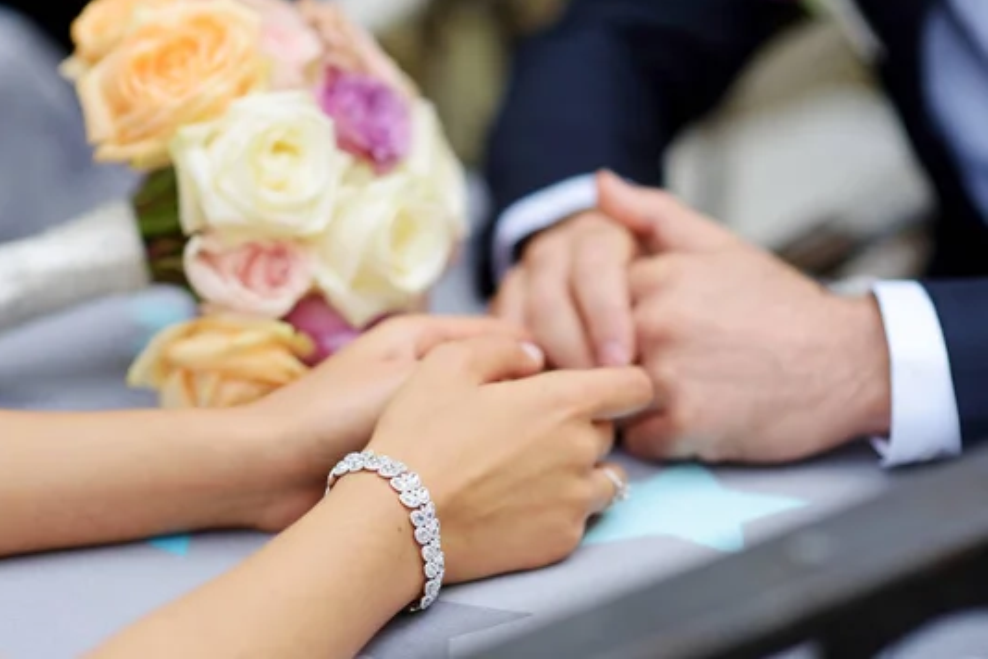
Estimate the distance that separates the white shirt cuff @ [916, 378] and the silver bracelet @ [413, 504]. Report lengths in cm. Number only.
24.1
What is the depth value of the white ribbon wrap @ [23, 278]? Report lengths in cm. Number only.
82.9
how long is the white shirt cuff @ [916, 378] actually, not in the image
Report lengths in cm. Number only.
7.8
